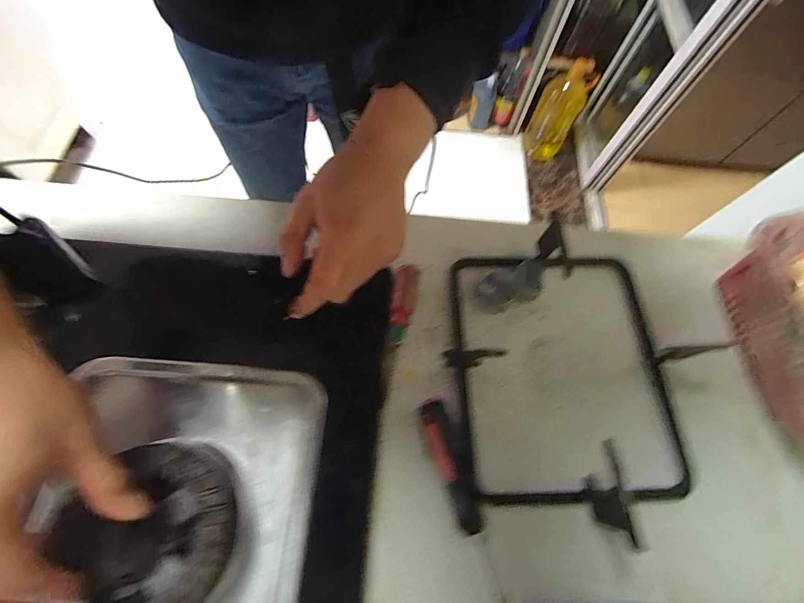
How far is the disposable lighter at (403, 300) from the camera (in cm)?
34.6
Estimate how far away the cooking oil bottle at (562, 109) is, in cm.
135.6
